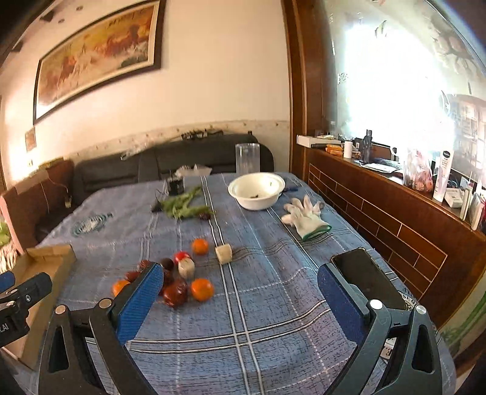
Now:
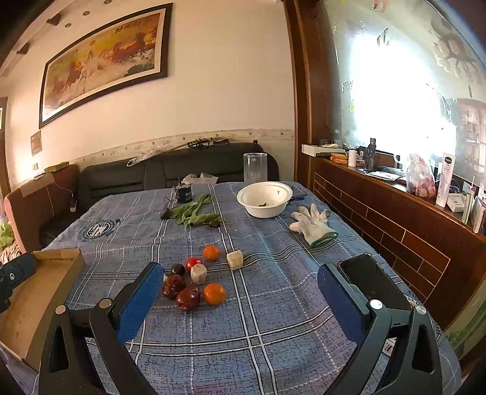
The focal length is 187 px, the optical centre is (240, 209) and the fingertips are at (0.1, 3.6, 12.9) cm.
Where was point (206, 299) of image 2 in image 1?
[193, 295]
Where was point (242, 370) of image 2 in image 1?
[228, 369]
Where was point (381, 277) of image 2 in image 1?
[376, 274]
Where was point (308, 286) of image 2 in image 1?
[299, 281]
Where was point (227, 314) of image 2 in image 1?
[214, 310]
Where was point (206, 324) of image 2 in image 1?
[193, 320]
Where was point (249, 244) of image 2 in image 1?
[239, 237]
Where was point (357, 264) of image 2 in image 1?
[350, 259]
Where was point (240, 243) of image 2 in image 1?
[230, 236]
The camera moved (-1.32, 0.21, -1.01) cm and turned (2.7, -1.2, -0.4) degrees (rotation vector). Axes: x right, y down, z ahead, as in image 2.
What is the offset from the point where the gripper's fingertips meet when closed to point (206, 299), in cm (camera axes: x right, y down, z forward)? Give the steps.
Match in image 1: (193, 295)
Lens distortion: too large to triangulate
Estimated depth ≈ 24.1 cm
Right of the camera ≈ -4.8 cm
Down from the camera ≈ 12.8 cm
Offset = (right, down, depth) − fingertips = (-4.8, 12.8, 24.1) − (0.1, 3.6, 12.9) = (-4.9, 9.2, 11.2) cm
Between the fingers? no
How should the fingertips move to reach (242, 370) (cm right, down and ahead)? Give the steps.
Match in image 1: (228, 369)
Lens distortion: noticeable, but triangulation still works here
Without the rotation = (228, 369) rotated by (-2.7, 1.2, 0.4) degrees = (230, 385)
Shift in y = 385 − 370 = 15 px
Pixels from centre = 385 − 209 = 176 px
Depth = (focal length × move down − pixels from centre × move ahead) / shift = (187 × 0.21 − 176 × (-1.01)) / 15 = (39.27 − (-177.76)) / 15 = 217.03 / 15 = 14.5 cm
Right of the camera ≈ 0.3 cm
Down from the camera ≈ 17.2 cm
Offset = (right, down, depth) − fingertips = (0.3, 17.2, 14.5) − (0.1, 3.6, 12.9) = (0.2, 13.6, 1.6) cm
Between the fingers? no
